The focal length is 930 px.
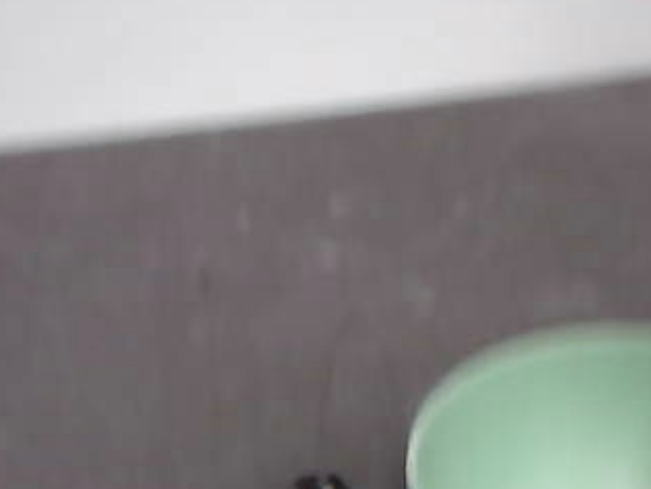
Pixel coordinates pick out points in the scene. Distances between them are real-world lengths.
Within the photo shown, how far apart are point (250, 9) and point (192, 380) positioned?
0.405 meters

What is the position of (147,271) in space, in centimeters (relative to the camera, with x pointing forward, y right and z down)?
(57.2, -10.9, 1.7)

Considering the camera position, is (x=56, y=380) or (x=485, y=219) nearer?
(x=56, y=380)

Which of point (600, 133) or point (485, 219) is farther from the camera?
point (600, 133)

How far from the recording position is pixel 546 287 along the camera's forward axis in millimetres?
520

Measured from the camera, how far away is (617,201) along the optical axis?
2.007ft

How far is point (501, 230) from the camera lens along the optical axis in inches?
23.14

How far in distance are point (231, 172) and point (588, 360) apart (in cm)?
42.1

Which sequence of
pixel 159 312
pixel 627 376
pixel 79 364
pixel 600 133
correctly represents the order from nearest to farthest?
pixel 627 376 → pixel 79 364 → pixel 159 312 → pixel 600 133

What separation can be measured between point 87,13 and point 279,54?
0.156 metres

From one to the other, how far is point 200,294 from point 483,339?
6.61 inches

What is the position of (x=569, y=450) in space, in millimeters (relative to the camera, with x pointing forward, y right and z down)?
(341, 90, 76)

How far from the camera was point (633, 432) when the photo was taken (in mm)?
340

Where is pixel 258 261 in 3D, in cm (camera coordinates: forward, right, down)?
(57.5, -4.1, 1.0)

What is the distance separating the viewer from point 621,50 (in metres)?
0.838

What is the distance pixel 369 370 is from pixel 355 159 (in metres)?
0.283

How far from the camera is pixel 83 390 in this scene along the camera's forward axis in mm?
463

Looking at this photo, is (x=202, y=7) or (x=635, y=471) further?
(x=202, y=7)

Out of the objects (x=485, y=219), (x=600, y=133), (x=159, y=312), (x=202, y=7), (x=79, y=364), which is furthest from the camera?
(x=202, y=7)

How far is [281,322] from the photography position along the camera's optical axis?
0.507 m

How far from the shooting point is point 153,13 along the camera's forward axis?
0.766 m

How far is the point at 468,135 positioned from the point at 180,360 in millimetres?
352

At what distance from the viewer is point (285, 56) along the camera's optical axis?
2.618 ft
